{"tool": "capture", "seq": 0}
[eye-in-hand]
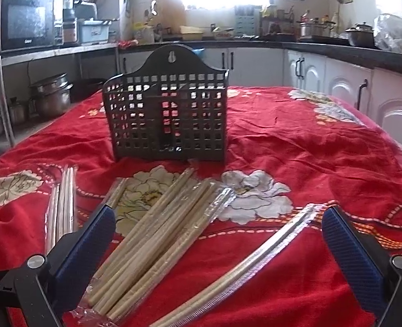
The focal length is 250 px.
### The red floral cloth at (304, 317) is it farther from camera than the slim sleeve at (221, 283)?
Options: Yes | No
No

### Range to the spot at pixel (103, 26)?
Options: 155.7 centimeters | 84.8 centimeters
155.7 centimeters

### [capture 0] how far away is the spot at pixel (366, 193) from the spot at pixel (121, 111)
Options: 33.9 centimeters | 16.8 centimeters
33.9 centimeters

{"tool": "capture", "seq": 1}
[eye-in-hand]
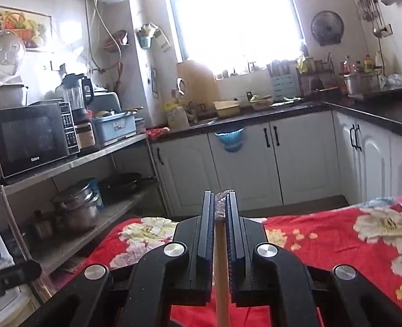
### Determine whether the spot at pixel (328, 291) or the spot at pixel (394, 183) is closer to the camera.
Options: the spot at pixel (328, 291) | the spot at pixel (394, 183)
the spot at pixel (328, 291)

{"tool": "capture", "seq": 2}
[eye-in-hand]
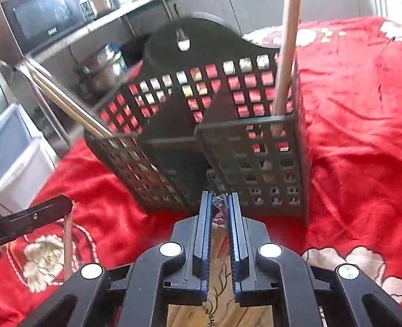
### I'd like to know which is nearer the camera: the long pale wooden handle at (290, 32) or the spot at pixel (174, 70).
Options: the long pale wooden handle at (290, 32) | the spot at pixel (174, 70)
the long pale wooden handle at (290, 32)

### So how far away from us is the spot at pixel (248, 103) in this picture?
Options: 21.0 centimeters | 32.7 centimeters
21.0 centimeters

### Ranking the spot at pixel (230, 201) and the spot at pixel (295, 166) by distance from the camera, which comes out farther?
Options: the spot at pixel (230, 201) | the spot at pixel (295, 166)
the spot at pixel (295, 166)

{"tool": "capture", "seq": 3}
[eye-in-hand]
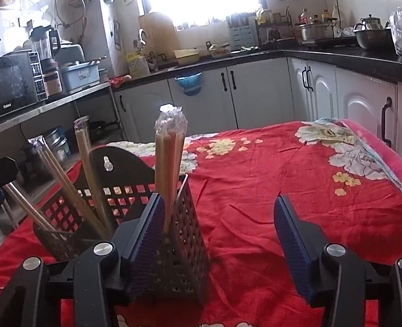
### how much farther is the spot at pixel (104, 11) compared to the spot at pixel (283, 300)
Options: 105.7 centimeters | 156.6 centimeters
156.6 centimeters

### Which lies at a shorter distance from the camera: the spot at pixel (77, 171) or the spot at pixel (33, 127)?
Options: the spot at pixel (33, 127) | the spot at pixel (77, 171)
the spot at pixel (77, 171)

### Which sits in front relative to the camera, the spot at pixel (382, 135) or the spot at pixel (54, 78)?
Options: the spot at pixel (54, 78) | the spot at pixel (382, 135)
the spot at pixel (382, 135)

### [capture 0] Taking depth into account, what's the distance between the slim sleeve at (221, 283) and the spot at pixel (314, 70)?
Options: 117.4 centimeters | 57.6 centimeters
117.4 centimeters

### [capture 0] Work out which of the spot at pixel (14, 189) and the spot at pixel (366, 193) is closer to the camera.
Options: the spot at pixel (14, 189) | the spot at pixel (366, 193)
the spot at pixel (366, 193)

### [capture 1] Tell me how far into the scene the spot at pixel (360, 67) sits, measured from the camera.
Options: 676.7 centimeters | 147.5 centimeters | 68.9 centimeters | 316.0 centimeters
147.5 centimeters

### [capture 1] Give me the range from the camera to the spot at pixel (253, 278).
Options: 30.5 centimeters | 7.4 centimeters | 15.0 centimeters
7.4 centimeters

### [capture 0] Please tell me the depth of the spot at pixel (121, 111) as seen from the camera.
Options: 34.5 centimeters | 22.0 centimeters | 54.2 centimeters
34.5 centimeters

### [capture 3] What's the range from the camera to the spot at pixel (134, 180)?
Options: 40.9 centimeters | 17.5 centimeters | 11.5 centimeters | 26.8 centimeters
26.8 centimeters

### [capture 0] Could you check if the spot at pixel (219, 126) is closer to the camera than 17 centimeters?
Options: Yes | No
No

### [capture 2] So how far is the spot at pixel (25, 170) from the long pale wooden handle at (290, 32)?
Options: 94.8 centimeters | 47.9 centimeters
94.8 centimeters

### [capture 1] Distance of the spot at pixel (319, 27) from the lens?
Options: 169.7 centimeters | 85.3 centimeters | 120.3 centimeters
169.7 centimeters

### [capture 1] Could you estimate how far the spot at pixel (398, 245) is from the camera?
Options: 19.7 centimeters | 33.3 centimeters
33.3 centimeters

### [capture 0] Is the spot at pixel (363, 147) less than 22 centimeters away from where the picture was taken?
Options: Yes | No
No

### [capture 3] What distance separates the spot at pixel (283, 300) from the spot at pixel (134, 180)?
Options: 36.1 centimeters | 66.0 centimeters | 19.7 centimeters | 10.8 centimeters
19.7 centimeters

